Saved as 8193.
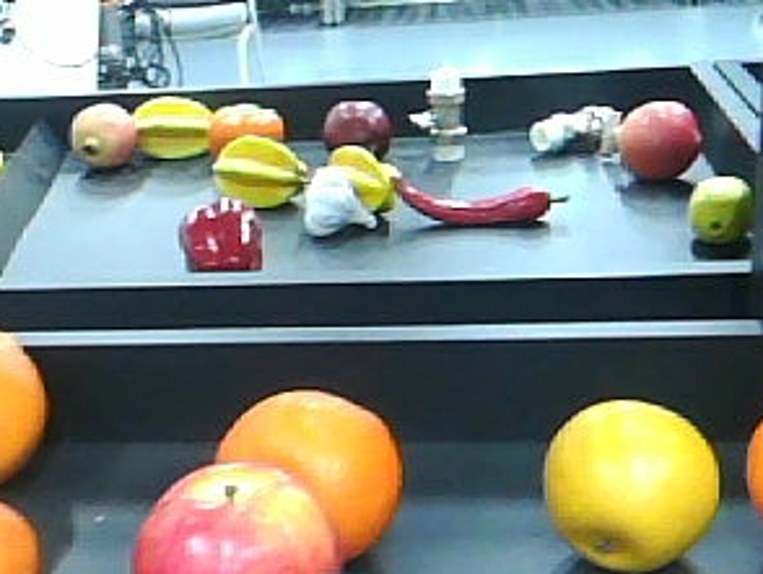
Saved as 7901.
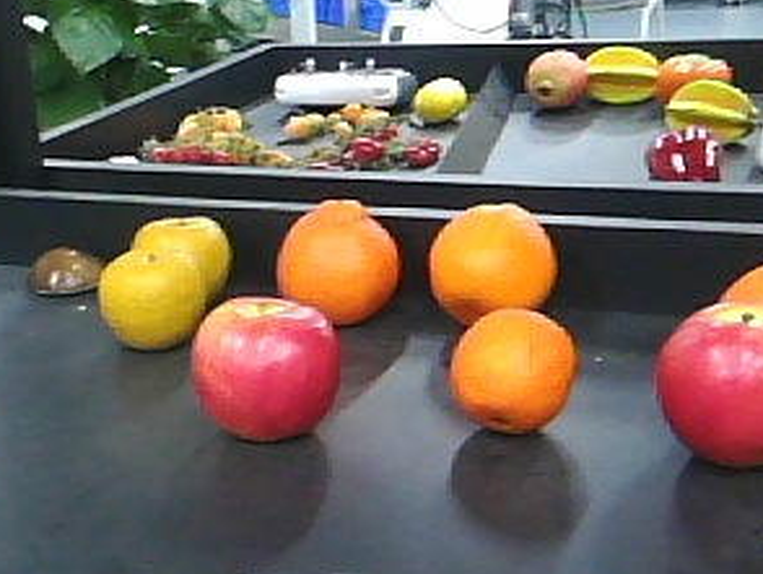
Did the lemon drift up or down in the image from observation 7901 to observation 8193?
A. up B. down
B.

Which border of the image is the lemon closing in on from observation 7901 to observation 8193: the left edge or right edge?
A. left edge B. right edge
B.

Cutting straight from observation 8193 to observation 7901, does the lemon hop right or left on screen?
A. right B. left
B.

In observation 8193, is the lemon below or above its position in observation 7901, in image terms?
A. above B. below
B.

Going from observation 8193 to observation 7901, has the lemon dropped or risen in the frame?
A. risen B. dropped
A.

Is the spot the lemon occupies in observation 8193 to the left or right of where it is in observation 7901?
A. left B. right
B.

